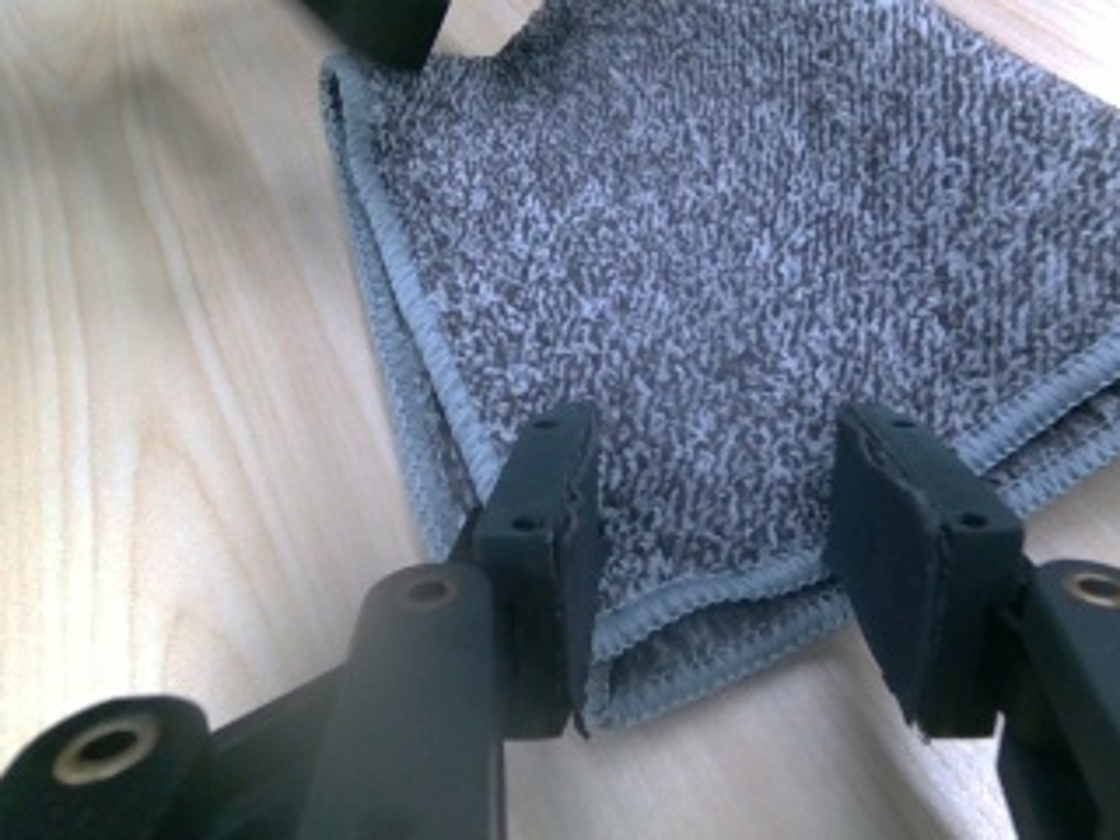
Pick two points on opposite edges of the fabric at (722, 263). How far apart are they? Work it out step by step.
Physical span: about 12.1 cm
Edge pixels: (404, 451), (1043, 74)
Span in the image = sqrt((1043 - 404)^2 + (451 - 74)^2) = 742 px
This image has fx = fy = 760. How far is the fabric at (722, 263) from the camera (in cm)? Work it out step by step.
Depth = focal length * physical span / span in the image = 760 * 12.1 / 742 = 12.4 cm
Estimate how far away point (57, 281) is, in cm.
16.9
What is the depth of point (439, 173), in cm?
15.8
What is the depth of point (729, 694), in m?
0.099
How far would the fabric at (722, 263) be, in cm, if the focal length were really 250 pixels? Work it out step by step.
Depth = focal length * physical span / span in the image = 250 * 12.1 / 742 = 4.1 cm
